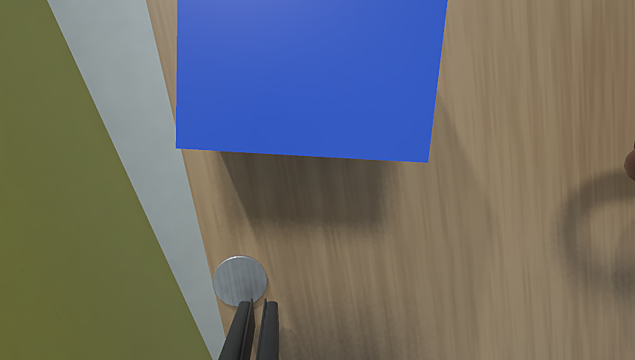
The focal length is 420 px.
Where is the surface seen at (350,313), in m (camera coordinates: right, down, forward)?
(0.012, 0.048, 0.151)

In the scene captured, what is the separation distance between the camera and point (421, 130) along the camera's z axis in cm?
8.7

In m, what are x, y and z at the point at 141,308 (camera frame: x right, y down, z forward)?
(-0.340, 0.247, 0.803)

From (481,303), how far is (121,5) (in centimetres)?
98.8

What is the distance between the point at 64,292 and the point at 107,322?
107mm

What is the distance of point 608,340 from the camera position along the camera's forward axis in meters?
0.17

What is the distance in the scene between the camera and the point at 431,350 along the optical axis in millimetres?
158

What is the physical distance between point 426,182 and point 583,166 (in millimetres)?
59

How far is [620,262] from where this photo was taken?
161mm

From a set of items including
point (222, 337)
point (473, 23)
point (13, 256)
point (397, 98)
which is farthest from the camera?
point (222, 337)

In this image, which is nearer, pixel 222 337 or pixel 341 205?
pixel 341 205

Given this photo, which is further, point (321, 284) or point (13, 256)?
point (13, 256)

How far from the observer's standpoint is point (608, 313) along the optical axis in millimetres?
164

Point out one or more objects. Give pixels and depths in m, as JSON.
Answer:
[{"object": "block", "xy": [309, 76], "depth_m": 0.083}, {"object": "coin", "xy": [239, 280], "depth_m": 0.142}]

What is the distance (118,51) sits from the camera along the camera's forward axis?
921 millimetres

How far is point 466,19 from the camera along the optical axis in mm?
136

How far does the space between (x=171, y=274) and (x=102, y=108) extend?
419 millimetres

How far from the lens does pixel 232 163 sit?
0.446 feet
